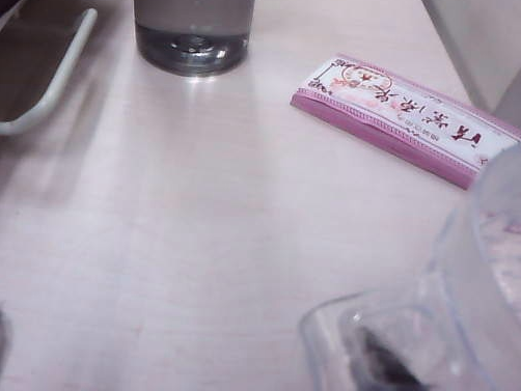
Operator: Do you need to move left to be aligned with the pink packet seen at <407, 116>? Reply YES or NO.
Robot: NO.
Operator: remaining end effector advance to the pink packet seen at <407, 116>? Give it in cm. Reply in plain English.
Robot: The pink packet seen at <407, 116> lies ahead of the gripper tips, along the gripper axis, by 16.1 cm.
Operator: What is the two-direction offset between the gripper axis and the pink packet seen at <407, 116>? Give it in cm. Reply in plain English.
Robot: The sideways and vertical offset from the gripper's axis to the pink packet seen at <407, 116> is 10.5 cm to the right and 2.9 cm down.
